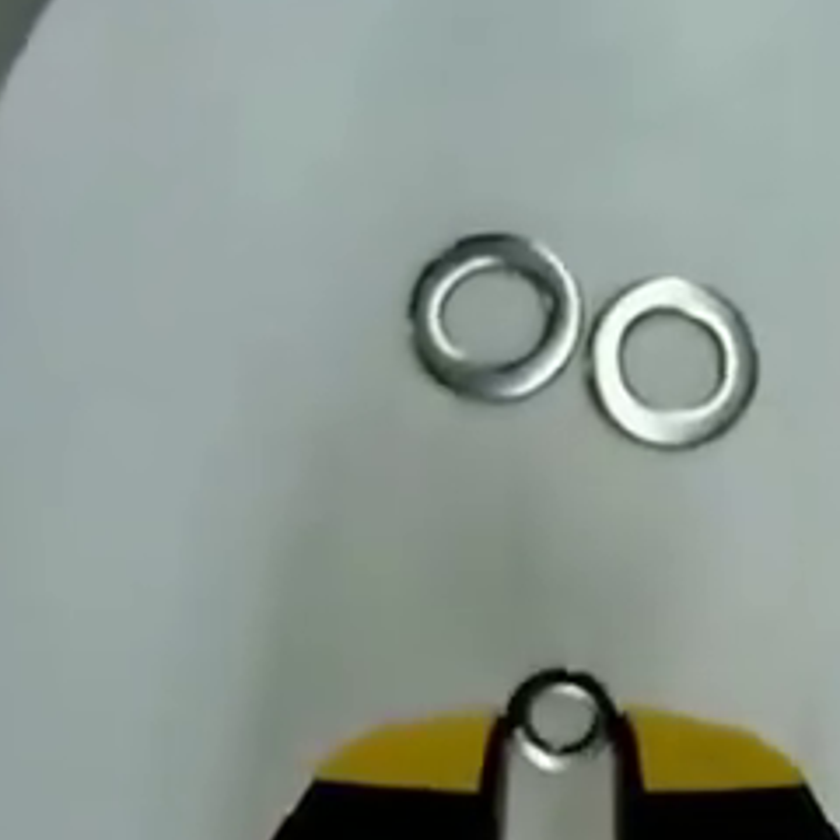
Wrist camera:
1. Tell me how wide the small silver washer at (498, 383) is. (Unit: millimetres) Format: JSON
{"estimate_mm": 34}
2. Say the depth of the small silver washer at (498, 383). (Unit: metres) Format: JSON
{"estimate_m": 0.147}
